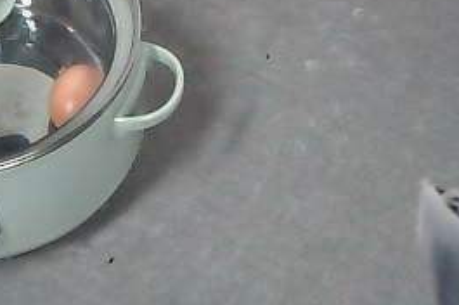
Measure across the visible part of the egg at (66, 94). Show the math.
Actual span: about 4.6 cm
Edge pixels: (50, 111), (94, 67)
Span in the image = sqrt((94 - 50)^2 + (111 - 67)^2) = 62 px
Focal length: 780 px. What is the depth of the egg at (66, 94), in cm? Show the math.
Distance from the camera = focal length * actual span / span in the image = 780 * 4.6 / 62 = 57.9 cm
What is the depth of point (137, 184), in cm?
61.9
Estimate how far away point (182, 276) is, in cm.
57.4
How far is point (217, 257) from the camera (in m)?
0.58
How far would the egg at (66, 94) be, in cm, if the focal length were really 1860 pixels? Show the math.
Distance from the camera = focal length * actual span / span in the image = 1860 * 4.6 / 62 = 138.0 cm
